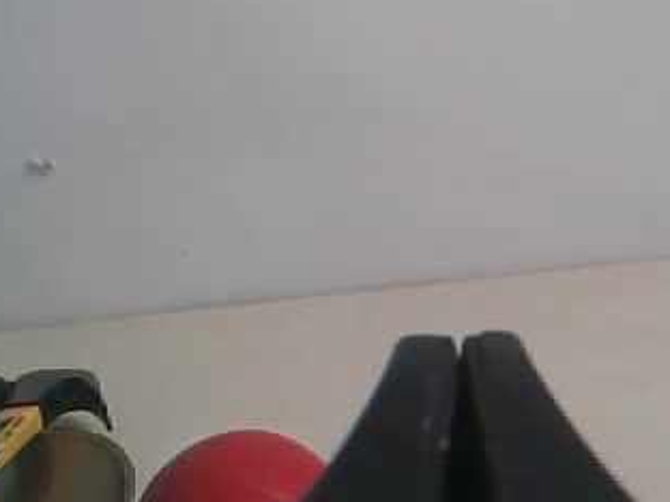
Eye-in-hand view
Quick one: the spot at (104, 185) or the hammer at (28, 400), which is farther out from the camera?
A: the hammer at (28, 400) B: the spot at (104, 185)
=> B
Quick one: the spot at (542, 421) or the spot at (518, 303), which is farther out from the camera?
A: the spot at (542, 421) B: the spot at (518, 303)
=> B
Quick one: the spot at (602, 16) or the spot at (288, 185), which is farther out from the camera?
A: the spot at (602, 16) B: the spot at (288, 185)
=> B
